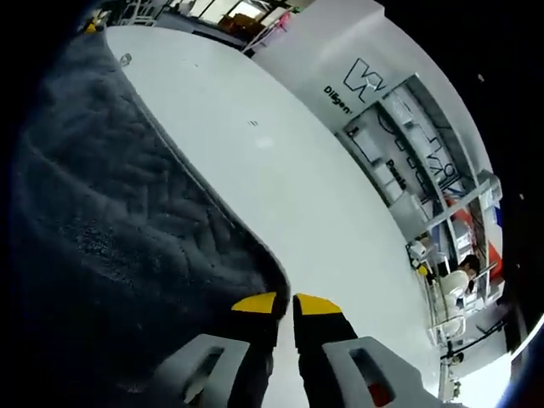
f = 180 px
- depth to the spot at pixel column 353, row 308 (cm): 18
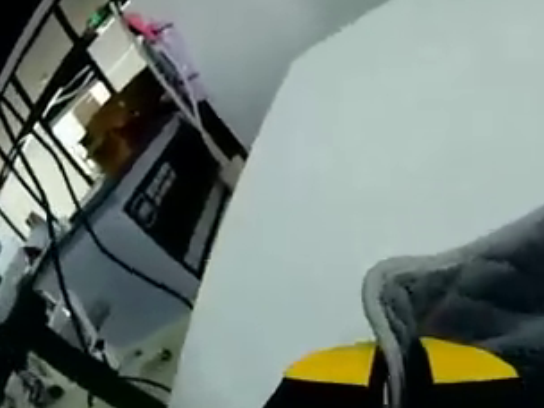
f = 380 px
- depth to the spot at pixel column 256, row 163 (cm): 43
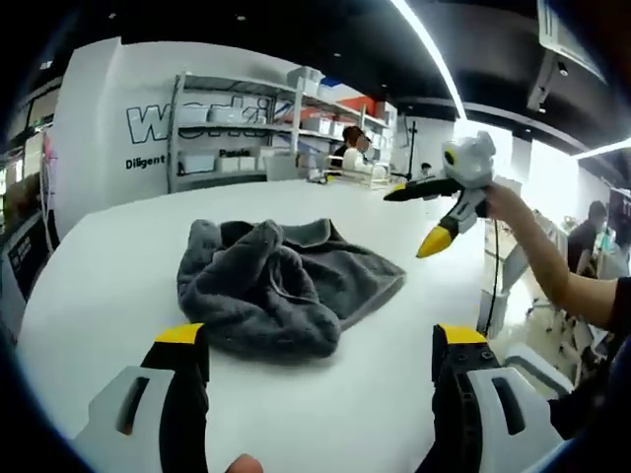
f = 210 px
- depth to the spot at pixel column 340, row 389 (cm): 16
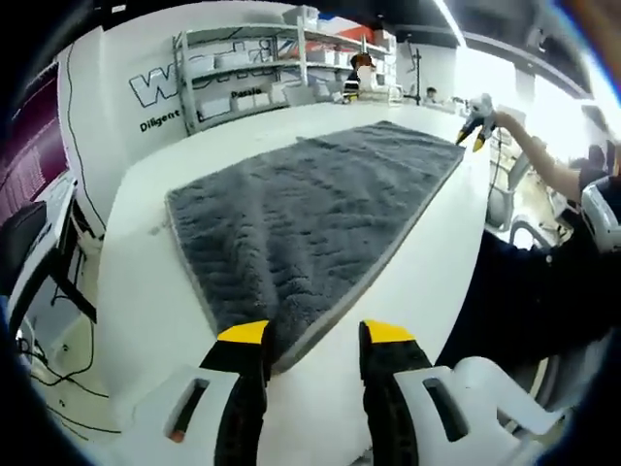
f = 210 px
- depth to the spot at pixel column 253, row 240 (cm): 20
